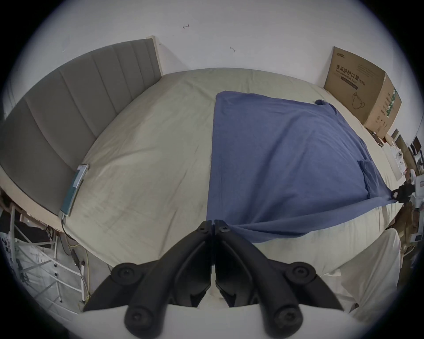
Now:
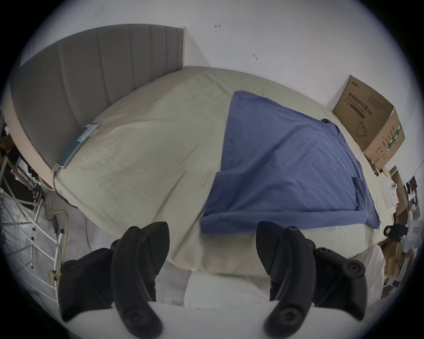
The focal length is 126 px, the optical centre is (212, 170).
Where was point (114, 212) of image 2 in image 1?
[122, 257]
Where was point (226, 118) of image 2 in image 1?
[211, 130]
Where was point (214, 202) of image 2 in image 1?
hidden
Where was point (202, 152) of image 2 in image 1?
[191, 181]
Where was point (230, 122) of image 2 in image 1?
[216, 134]
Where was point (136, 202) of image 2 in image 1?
[139, 246]
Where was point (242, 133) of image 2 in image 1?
[231, 146]
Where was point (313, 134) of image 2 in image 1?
[310, 123]
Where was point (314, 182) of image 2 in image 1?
[318, 184]
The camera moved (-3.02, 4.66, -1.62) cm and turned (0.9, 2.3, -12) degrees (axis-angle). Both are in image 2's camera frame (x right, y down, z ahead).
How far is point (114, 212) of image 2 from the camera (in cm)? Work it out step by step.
In image 1: (122, 257)
Lens distortion: too large to triangulate
Depth by eye ≈ 14.2 cm
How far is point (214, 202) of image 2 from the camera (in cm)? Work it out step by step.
In image 1: hidden, so can't triangulate
Depth by eye ≈ 17.3 cm
